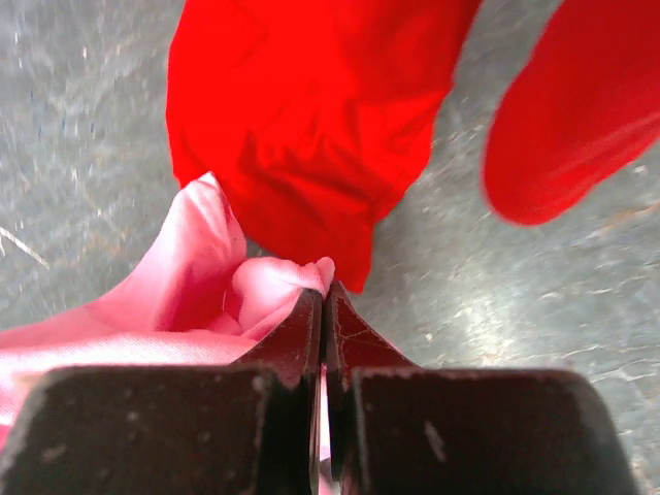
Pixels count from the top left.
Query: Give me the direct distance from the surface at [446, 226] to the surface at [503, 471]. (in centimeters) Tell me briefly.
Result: Straight-line distance, the surface at [446, 226] to the surface at [503, 471]: 26.9 centimeters.
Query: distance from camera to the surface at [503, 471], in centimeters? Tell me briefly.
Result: Along the camera's viewing axis, the surface at [503, 471] is 2.9 centimeters out.
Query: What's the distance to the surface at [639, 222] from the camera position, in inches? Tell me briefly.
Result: Looking through the camera, the surface at [639, 222] is about 10.2 inches away.
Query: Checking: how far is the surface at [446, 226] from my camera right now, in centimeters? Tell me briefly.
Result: Relative to the camera, the surface at [446, 226] sits at a depth of 28.7 centimeters.
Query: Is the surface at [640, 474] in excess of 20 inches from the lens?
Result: no
